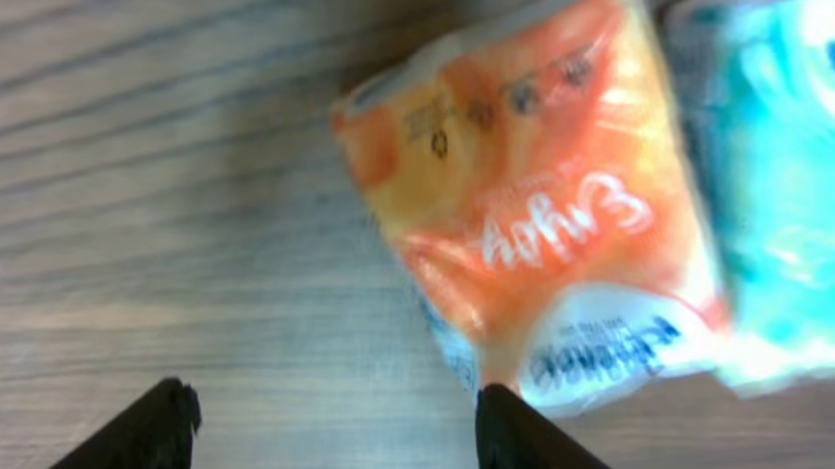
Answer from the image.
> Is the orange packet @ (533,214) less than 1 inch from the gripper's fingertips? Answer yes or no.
no
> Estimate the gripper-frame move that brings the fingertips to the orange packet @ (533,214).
right: 1.3 inches / up: 1.5 inches / forward: 0.2 inches
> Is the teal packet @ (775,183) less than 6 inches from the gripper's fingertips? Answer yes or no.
yes
